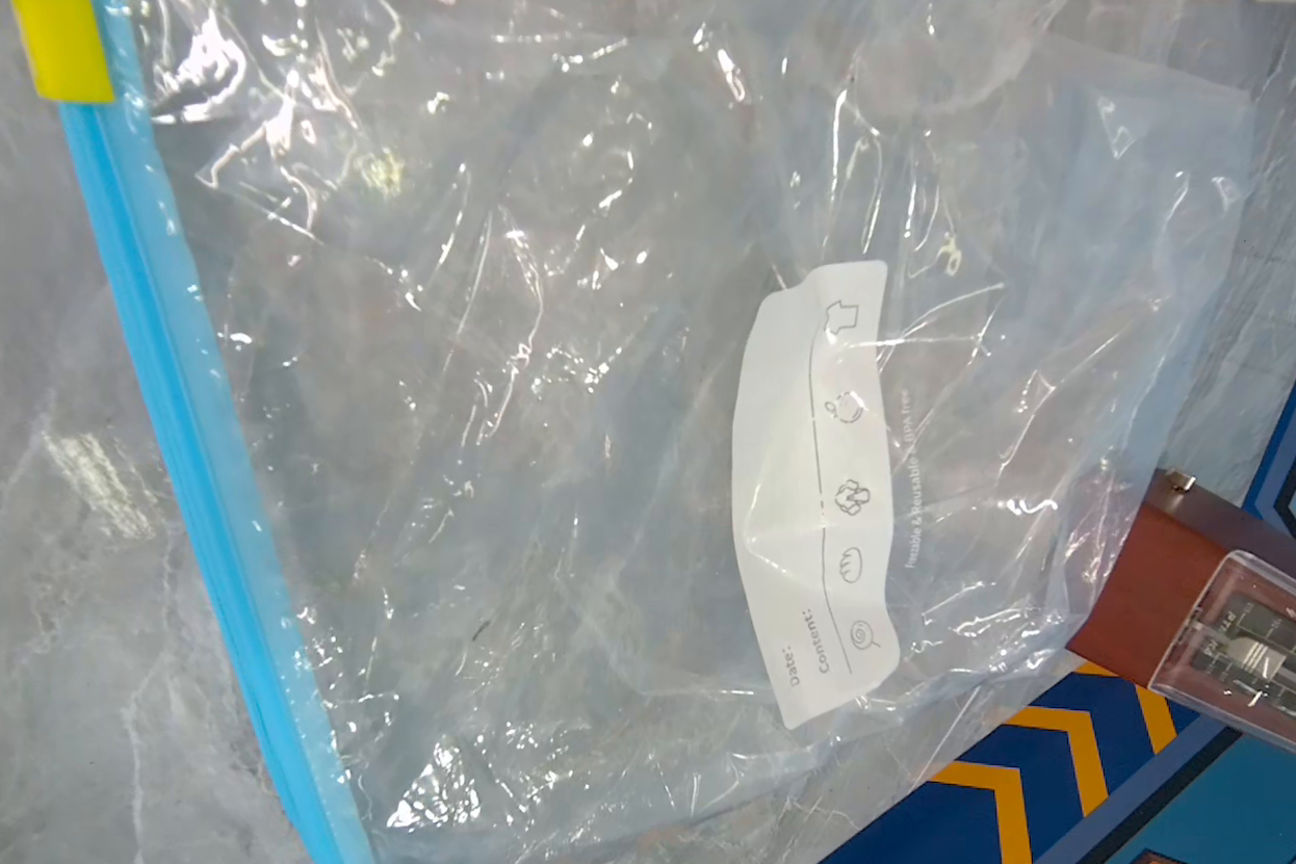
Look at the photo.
The white label has a depth from the camera of 228 millimetres.
Along its longest axis, the white label measures 135 millimetres.
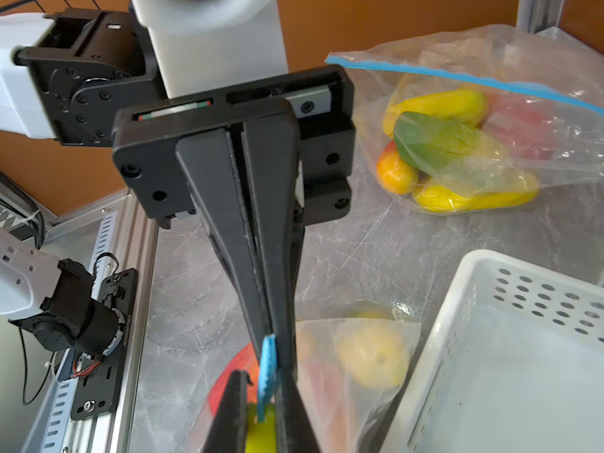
The green mango has a depth from the camera of 341 millimetres.
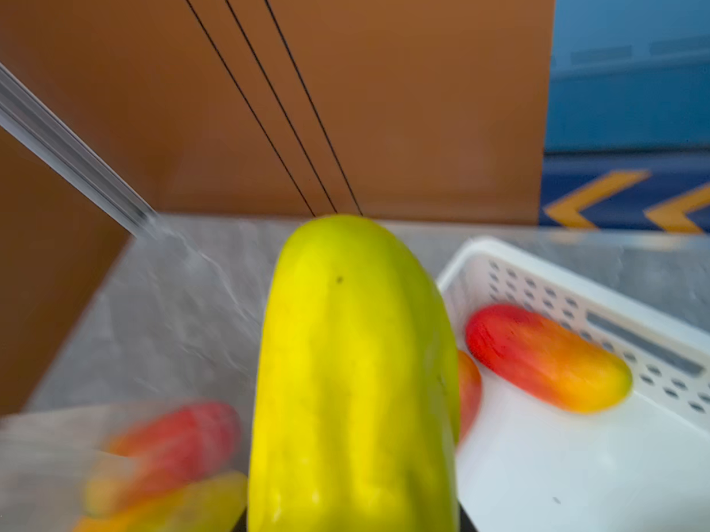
The mango seen at x=526, y=348 has a depth from the camera of 291 millimetres.
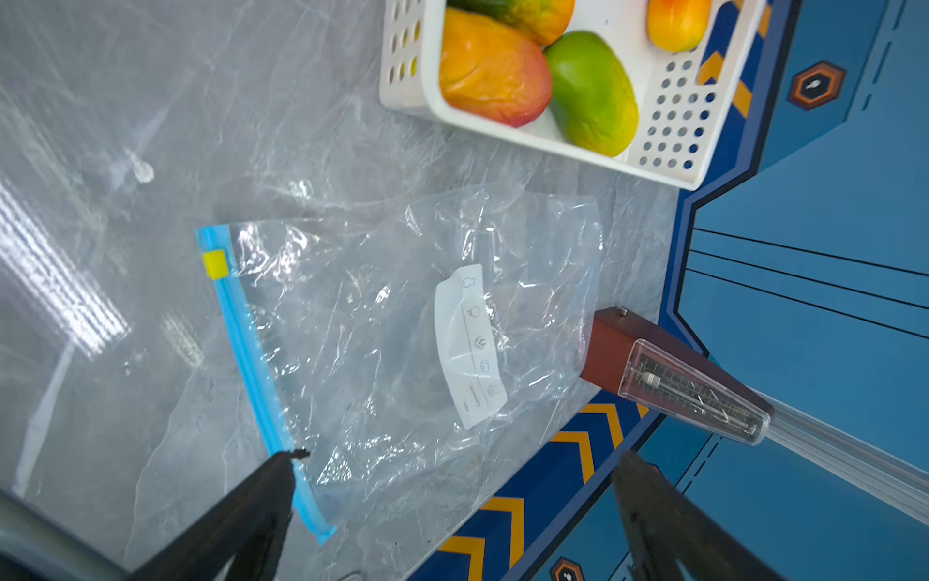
The white label has a depth from the camera of 299 millimetres.
